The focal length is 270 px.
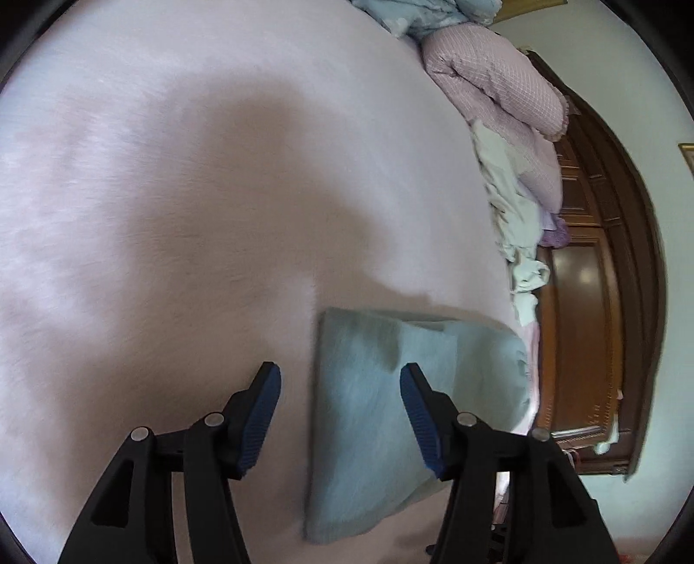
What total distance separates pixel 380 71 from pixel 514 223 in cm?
35.2

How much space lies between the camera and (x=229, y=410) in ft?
0.253

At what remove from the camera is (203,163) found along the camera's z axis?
90 mm

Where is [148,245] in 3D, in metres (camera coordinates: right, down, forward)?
(-0.072, -0.020, 0.080)

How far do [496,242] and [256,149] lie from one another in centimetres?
42.0

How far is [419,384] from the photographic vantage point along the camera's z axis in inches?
3.83

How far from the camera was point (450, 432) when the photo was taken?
0.069 meters

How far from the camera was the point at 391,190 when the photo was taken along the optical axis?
0.180 metres

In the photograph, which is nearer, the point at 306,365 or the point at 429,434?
the point at 429,434

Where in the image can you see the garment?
(372, 434)

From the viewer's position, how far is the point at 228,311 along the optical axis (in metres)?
0.102

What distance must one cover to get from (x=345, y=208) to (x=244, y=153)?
0.066 m

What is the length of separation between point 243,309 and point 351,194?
94mm

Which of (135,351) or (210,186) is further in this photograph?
(210,186)

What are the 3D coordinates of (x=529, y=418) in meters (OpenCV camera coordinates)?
(0.512, 0.325, 0.533)

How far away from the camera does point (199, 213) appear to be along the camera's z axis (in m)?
0.094

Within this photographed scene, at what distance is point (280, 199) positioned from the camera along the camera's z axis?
120 millimetres

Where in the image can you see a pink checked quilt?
(498, 82)

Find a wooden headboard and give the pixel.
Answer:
(581, 303)

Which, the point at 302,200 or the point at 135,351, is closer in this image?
the point at 135,351
